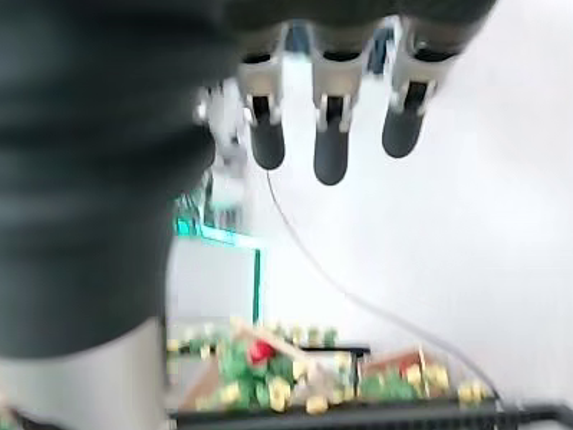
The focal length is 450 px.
Question: What's the camera's distance to the spot at (227, 378)?
A. 572 millimetres B. 1628 millimetres C. 965 millimetres
Answer: C

Question: Tell me how far into the scene the spot at (28, 298) sits, measured from the camera.
A. 268 millimetres B. 106 millimetres C. 169 millimetres D. 66 millimetres
Answer: D

Question: Please tell me the depth of the spot at (549, 345) as seen from the camera.
A. 892 millimetres B. 3521 millimetres C. 1773 millimetres D. 6995 millimetres
Answer: A

Question: 60 millimetres — is the spot at (440, 20) closer than that to the camera?
A. Yes B. No
Answer: B

Question: Say the depth of the spot at (537, 51).
A. 1045 millimetres B. 1629 millimetres C. 2539 millimetres D. 670 millimetres
Answer: A

Question: Say the depth of the spot at (544, 424).
A. 341 millimetres B. 873 millimetres C. 1397 millimetres D. 546 millimetres
Answer: B

Question: Can you estimate how far the spot at (544, 424) is from the spot at (227, 378)?
A. 1168 millimetres B. 650 millimetres
Answer: B

Question: What's the range from the camera to the spot at (511, 301)?
A. 988 millimetres B. 1507 millimetres C. 647 millimetres
Answer: A

